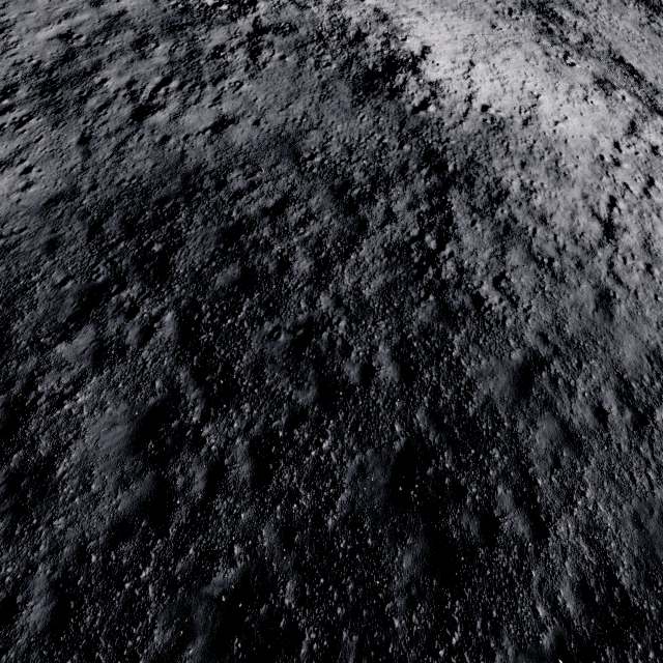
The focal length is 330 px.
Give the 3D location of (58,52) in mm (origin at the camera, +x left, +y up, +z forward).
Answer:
(11348, 11606, 13781)

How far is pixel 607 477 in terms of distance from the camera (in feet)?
24.6

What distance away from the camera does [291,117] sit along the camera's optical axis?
13.4 m

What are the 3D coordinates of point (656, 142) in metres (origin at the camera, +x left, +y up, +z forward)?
(-17.37, 10.11, 17.73)

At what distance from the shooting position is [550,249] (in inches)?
442

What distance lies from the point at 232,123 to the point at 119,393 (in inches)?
426

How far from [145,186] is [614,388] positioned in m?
15.2

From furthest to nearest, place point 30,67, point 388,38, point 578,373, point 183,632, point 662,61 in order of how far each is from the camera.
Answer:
1. point 662,61
2. point 388,38
3. point 30,67
4. point 578,373
5. point 183,632

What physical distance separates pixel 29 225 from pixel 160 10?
549 inches

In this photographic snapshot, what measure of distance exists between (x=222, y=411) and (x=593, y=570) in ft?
27.5

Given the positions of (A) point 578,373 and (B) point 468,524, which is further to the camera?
(A) point 578,373

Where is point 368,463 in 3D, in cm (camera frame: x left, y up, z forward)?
(-82, -295, 740)

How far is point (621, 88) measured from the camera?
2181 centimetres

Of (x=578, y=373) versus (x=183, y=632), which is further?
(x=578, y=373)

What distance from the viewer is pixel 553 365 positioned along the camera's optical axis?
8875mm

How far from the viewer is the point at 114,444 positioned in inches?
292

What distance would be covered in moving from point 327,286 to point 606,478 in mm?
8125

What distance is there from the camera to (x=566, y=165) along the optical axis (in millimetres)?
14273

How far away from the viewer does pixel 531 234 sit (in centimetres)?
1150

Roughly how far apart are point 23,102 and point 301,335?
1414cm

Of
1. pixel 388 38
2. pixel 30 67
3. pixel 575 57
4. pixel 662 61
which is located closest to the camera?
pixel 30 67

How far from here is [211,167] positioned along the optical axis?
1169cm
